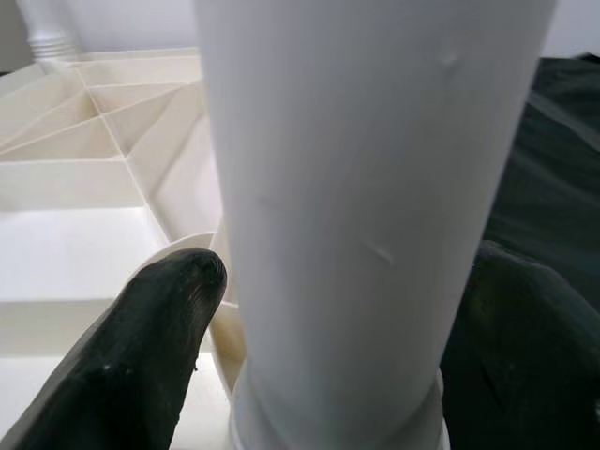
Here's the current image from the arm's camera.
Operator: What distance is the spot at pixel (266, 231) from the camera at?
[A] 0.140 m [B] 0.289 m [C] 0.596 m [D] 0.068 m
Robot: D
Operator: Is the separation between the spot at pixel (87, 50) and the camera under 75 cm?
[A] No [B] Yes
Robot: B
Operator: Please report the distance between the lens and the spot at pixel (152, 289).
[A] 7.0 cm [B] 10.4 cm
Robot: A
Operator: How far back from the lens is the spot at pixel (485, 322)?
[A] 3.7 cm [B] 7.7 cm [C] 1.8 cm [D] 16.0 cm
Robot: B
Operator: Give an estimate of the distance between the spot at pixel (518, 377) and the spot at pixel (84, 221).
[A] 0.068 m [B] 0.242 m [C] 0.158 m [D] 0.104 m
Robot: B
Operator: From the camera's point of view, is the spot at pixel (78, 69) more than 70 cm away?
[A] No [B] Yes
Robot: A
